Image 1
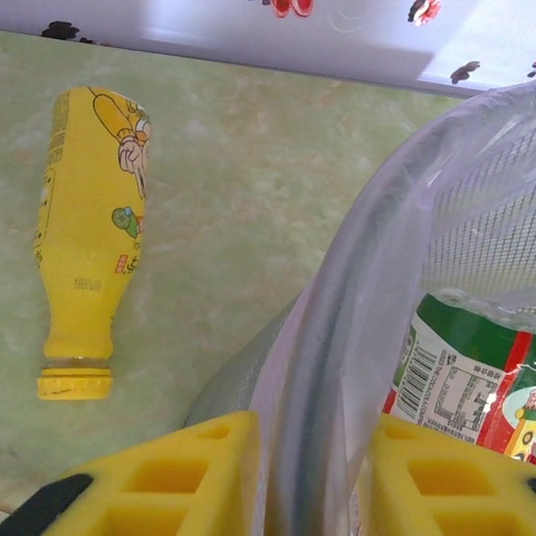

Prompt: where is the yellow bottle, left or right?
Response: left

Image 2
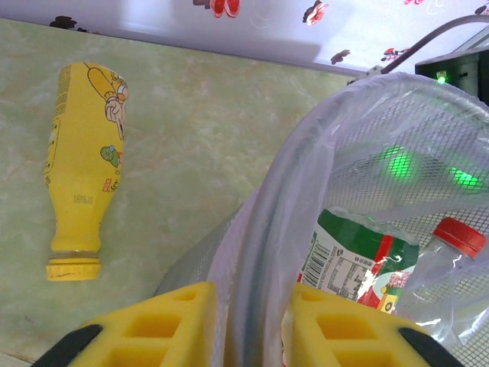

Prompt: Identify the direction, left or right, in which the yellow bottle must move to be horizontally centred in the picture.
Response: right

